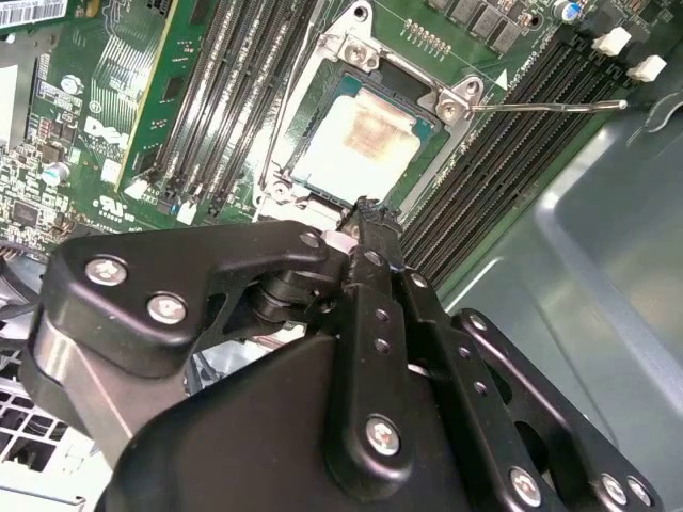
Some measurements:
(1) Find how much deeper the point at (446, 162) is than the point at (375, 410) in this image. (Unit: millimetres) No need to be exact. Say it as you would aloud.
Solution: one hundred thirty-three millimetres
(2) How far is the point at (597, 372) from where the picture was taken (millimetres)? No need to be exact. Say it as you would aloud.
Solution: one hundred forty-eight millimetres
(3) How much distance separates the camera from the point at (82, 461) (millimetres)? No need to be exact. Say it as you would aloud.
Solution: two hundred twenty-seven millimetres
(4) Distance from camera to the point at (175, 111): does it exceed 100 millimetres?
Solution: yes
